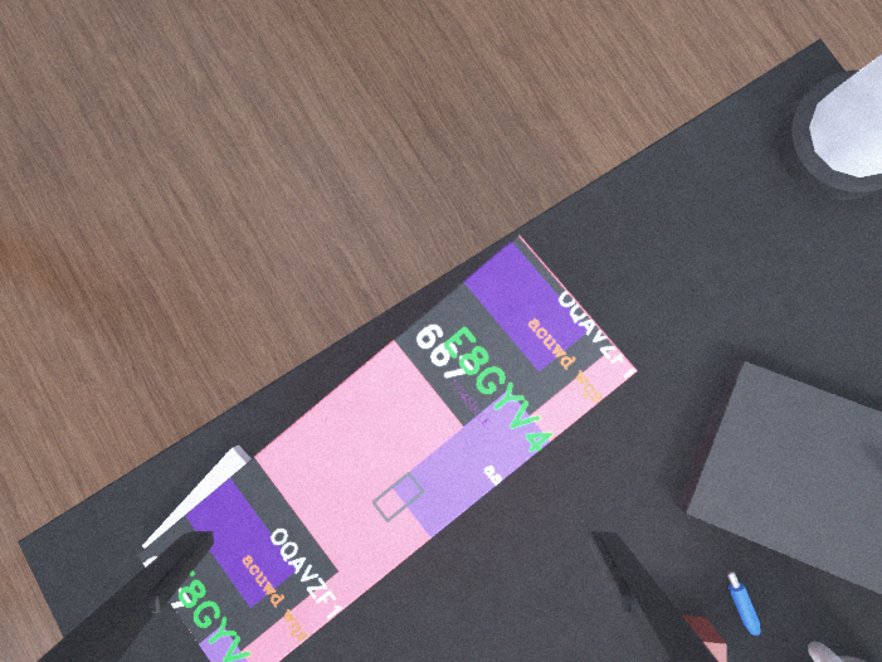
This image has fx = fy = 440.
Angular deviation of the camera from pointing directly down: 7°
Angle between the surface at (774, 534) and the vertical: 90°
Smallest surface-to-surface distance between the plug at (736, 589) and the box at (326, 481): 7.3 inches
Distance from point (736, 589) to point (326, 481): 12.2 inches
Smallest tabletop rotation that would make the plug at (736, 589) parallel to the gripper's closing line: 69°
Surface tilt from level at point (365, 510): 0°
